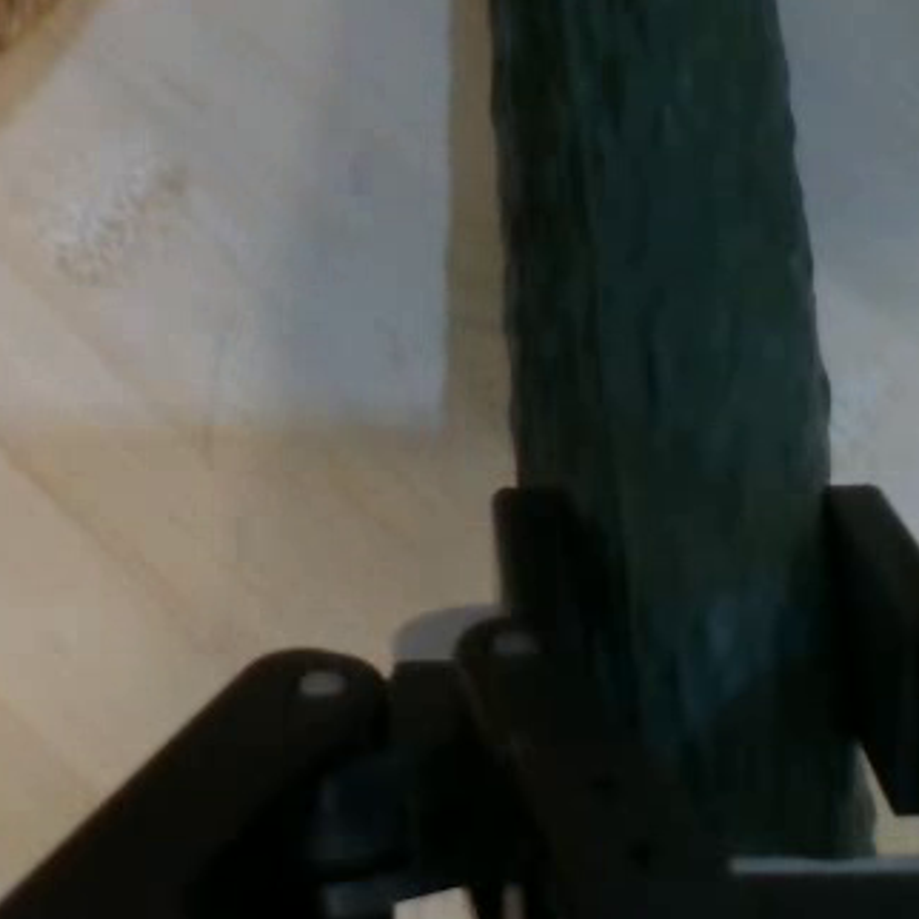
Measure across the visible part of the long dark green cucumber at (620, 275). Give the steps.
True span ≈ 3.2 cm
Edge pixels: (506, 286), (810, 257)
Apparent span = √((810 - 506)² + (286 - 257)²) = 305 px
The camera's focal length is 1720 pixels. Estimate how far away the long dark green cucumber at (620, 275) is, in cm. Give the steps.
Distance = focal length × true span / apparent span = 1720 × 3.2 / 305 = 18.0 cm
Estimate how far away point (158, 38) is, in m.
0.258
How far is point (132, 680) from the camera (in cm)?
23.7
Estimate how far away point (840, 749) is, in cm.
16.4
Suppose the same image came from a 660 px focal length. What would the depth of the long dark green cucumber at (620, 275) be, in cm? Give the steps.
Distance = focal length × true span / apparent span = 660 × 3.2 / 305 = 6.9 cm
